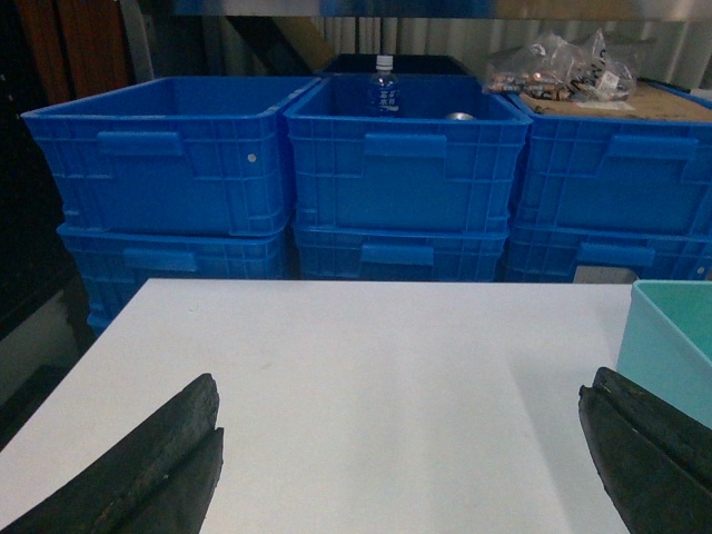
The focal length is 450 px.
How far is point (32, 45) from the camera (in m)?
0.838
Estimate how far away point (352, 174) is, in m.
0.605
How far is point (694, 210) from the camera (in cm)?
63.2
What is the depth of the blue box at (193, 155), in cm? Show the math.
Physical size ≈ 31.2 cm
Edges: (44, 153), (291, 157)
Apparent size = √((291 − 44)² + (157 − 153)²) = 247 px
Depth = focal length × physical size / apparent size = 450 × 31.2 / 247 = 56.8 cm
